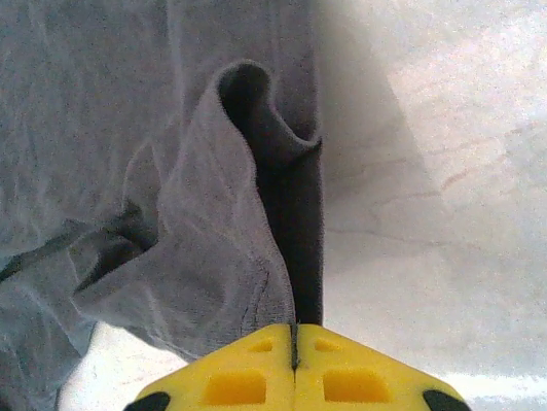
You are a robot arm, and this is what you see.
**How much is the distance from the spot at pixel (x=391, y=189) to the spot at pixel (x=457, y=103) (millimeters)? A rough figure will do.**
43 mm

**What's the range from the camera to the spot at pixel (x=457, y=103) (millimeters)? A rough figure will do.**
153 mm

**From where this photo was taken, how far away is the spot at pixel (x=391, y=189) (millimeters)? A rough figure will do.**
171 mm

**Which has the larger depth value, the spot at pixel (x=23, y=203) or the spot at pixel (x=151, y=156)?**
the spot at pixel (x=23, y=203)

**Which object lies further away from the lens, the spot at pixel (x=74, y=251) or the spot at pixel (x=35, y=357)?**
the spot at pixel (x=35, y=357)

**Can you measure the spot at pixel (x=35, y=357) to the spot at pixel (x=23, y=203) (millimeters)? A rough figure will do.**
130 mm

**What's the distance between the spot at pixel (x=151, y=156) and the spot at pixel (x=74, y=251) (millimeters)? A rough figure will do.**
92 mm

